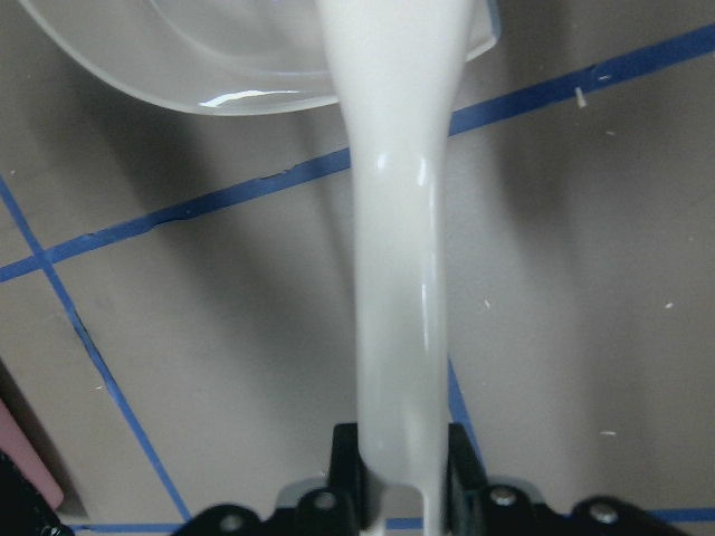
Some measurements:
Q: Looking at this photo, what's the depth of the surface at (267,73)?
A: It's roughly 0.240 metres from the lens.
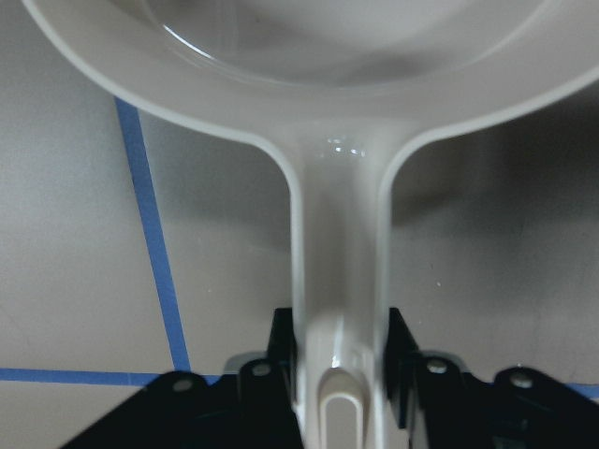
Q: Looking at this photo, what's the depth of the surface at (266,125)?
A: It's roughly 0.155 metres from the lens.
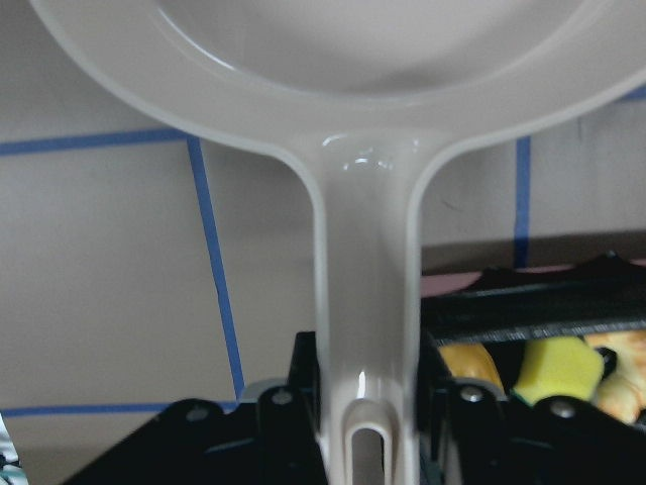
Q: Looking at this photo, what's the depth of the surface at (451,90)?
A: It's roughly 0.185 metres from the lens.
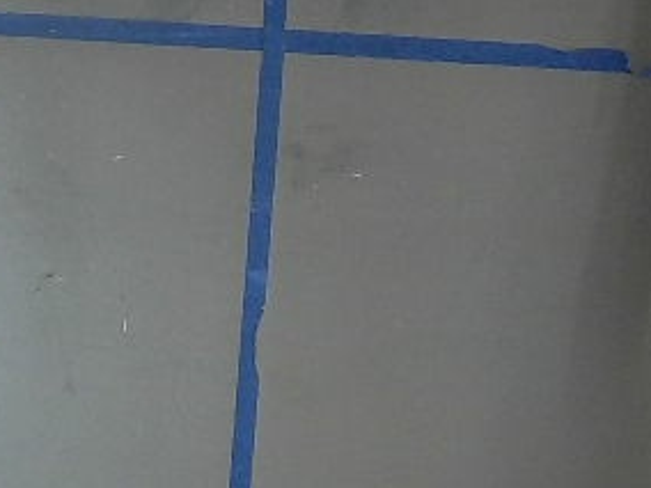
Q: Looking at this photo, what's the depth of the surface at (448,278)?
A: It's roughly 0.483 metres from the lens.
